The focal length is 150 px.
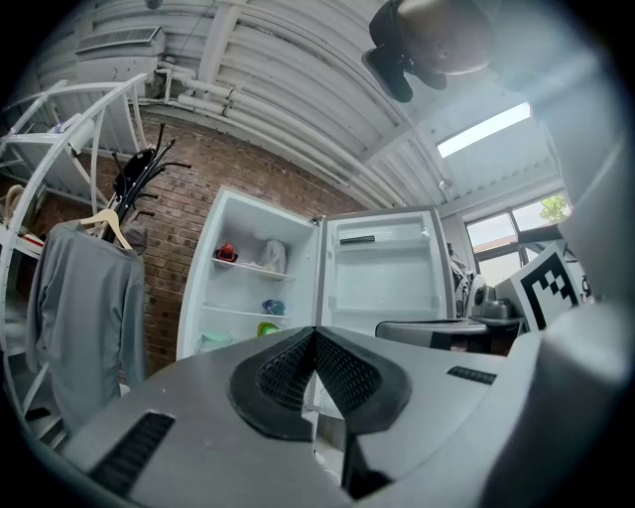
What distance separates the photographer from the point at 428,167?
1739 mm

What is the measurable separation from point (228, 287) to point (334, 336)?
2.944 ft

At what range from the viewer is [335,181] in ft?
5.837

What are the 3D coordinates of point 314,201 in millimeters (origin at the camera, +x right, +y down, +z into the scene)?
(-13, -555, 1598)

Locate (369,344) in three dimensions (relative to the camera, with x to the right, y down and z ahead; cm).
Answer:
(3.1, 5.4, 7.5)

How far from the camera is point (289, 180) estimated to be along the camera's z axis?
57.88 inches

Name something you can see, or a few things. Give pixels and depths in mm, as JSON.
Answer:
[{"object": "crumpled white bag", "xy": [273, 255], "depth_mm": 830}]

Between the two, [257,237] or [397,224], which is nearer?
[397,224]

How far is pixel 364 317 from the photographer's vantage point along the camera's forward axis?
1.514 ft

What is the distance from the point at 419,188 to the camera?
215.2 cm

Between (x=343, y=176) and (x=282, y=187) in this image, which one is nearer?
(x=282, y=187)

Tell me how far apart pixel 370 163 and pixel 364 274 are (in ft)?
5.600

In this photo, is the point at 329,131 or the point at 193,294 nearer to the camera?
the point at 193,294

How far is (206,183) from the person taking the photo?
0.981 metres

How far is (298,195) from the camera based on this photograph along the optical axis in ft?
4.876

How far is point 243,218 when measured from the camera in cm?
66.0

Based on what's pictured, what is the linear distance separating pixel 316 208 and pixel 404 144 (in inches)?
57.93

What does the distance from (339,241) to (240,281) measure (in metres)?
0.668
